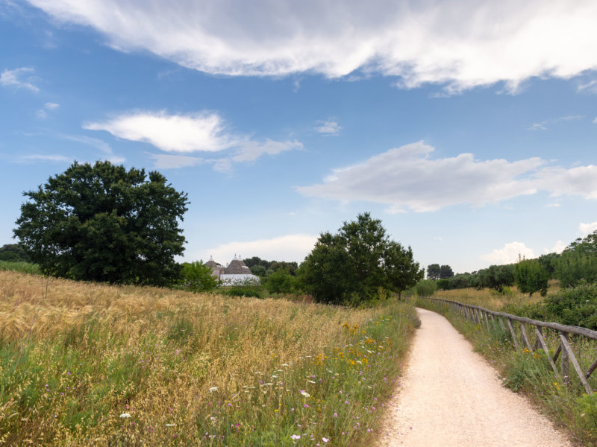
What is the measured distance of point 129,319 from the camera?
815 cm

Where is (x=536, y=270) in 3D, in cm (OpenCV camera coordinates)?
(2676, 538, 4049)

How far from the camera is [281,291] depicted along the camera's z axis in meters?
52.5

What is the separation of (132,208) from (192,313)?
925 inches

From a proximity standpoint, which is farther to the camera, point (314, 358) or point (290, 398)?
point (314, 358)

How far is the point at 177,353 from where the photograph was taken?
21.6ft

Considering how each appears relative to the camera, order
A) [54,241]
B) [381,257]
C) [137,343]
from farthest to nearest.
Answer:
[381,257] > [54,241] > [137,343]

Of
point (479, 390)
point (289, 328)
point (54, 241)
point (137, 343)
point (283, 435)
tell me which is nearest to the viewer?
point (283, 435)

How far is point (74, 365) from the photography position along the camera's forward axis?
507 centimetres

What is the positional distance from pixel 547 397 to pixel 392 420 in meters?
2.85

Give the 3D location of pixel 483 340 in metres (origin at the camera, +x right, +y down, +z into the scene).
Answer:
(6.75, 4.27, 13.04)

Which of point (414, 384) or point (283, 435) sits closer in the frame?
point (283, 435)

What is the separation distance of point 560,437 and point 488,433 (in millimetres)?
917

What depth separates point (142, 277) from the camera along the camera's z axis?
30462mm

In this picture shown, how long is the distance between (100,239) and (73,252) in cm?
431

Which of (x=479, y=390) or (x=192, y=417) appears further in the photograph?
(x=479, y=390)

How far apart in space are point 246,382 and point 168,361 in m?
1.74

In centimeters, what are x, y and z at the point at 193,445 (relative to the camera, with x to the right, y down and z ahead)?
(-109, 231, 362)

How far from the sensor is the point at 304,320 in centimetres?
1171

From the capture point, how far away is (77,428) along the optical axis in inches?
154

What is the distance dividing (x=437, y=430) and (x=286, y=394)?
2556 millimetres

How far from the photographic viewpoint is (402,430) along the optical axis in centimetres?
550

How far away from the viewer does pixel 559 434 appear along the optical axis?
17.3 feet
